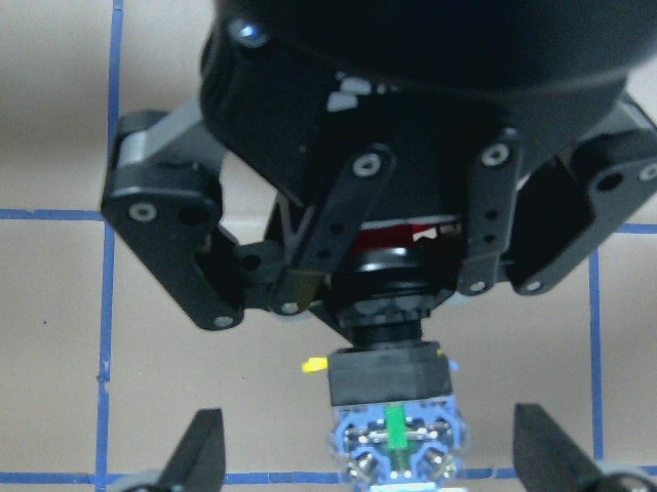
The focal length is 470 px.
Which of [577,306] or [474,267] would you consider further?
[577,306]

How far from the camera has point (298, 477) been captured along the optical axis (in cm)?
44.9

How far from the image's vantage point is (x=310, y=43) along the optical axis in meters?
0.059

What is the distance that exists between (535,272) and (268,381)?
35.9 cm

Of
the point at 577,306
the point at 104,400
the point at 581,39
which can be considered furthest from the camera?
the point at 577,306

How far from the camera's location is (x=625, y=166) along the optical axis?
0.359 ft

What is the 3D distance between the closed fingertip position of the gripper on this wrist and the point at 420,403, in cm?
1.9

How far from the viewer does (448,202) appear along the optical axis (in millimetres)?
115

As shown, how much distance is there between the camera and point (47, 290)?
0.448m

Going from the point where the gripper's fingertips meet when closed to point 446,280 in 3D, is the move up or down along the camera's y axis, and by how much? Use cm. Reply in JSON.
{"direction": "up", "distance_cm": 4.9}

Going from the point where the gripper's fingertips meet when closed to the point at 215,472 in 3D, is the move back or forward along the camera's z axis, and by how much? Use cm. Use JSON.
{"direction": "back", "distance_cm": 2.5}

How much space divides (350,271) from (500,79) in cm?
9.1

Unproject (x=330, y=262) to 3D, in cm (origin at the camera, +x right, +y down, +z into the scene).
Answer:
(-0.1, 0.5, 11.8)

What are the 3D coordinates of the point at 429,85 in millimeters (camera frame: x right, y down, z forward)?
(13, -21, 63)

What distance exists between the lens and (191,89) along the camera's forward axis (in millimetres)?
468

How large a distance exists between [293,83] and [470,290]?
3.37 inches

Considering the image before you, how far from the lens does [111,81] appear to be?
46.5 cm

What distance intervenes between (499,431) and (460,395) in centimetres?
5.2

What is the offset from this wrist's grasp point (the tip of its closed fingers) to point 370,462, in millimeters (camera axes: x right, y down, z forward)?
(2, 17, 6)

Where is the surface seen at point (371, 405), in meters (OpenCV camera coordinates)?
(0.012, 0.055, 0.160)

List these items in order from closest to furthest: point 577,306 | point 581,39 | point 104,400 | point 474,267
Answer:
point 581,39
point 474,267
point 104,400
point 577,306

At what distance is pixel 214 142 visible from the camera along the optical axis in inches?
4.04

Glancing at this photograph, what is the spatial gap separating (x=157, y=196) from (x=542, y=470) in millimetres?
120

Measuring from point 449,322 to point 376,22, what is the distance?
1.434 ft

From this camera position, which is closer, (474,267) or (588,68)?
(588,68)

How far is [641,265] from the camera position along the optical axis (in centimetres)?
48.1

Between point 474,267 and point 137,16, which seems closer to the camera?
point 474,267
